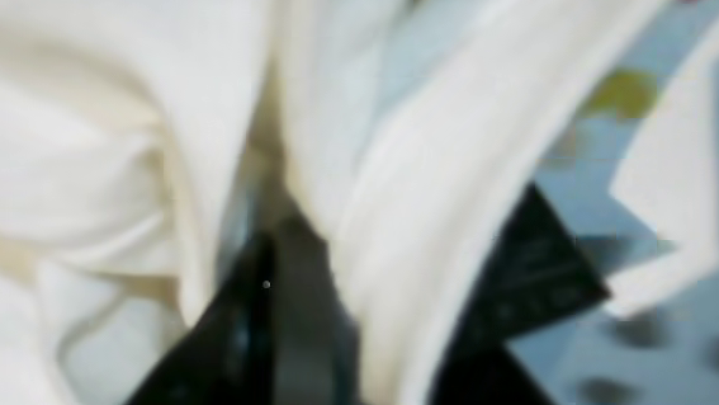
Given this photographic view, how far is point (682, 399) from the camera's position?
0.339 ft

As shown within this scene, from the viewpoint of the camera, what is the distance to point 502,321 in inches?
3.56

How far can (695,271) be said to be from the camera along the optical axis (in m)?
0.11

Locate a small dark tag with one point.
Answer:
(534, 272)

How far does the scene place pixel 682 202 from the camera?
10.8 centimetres

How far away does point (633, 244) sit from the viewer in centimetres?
10.8

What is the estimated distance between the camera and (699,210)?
107 millimetres

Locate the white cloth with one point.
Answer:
(52, 88)

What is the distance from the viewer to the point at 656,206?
0.355 feet

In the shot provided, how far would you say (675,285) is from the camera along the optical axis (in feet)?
0.35
